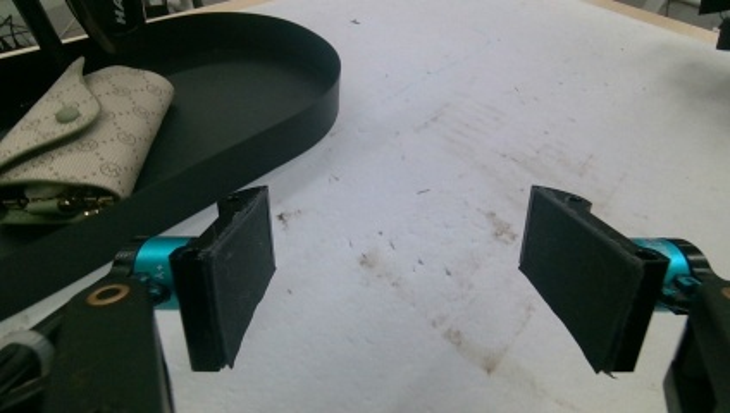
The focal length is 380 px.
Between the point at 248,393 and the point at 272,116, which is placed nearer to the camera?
the point at 248,393

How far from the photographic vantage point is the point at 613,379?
0.499 ft

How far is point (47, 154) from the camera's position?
0.576 ft

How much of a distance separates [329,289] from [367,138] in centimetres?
11.4

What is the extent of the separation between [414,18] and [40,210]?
35.4 centimetres

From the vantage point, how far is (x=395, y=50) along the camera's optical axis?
33.3cm

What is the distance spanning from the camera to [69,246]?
5.93 inches

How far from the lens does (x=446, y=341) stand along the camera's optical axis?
158 mm

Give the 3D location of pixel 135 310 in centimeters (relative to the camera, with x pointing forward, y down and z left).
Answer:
(6.1, 1.7, 3.8)

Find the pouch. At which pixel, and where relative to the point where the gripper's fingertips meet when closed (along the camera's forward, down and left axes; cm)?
[104, 129], offset (7.9, -4.7, 14.5)

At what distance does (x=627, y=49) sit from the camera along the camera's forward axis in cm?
37.6

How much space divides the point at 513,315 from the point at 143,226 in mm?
175

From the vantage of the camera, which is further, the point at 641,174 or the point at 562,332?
the point at 641,174

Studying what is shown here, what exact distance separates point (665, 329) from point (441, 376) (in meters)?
0.109

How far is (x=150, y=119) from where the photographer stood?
217 mm

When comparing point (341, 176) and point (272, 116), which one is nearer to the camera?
point (341, 176)

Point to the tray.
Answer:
(259, 129)

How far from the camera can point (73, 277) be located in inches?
6.33

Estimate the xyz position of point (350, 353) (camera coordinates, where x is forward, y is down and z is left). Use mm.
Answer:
(151, 60, 6)
